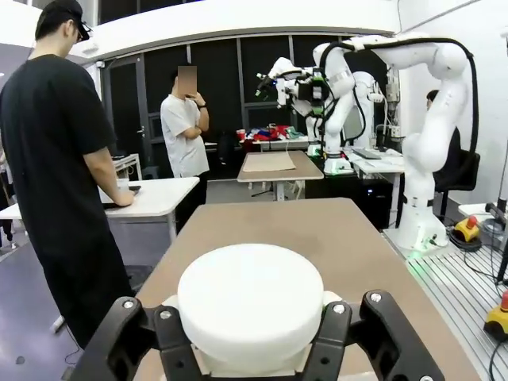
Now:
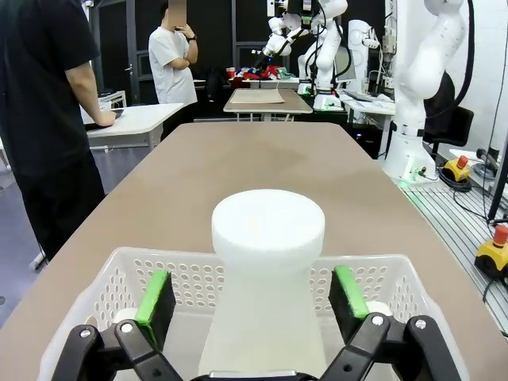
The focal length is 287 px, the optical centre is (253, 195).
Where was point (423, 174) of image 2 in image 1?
[434, 241]
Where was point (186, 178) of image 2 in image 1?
hidden
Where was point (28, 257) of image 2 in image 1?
[48, 320]
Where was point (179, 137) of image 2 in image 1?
[199, 223]
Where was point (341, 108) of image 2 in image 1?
[351, 170]
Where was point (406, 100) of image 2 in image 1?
[415, 171]
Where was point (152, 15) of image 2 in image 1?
[162, 77]
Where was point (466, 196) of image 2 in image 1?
[476, 256]
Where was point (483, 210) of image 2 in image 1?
[493, 268]
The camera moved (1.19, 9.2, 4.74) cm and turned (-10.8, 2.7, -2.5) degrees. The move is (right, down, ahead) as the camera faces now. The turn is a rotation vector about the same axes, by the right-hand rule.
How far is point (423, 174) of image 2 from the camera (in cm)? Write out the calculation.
Same point in image 1: (434, 241)
Lens distortion: too large to triangulate
Depth ~ 82.2 cm
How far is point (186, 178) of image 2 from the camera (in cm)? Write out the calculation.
Same point in image 1: hidden, so can't triangulate
Depth ~ 59.2 cm
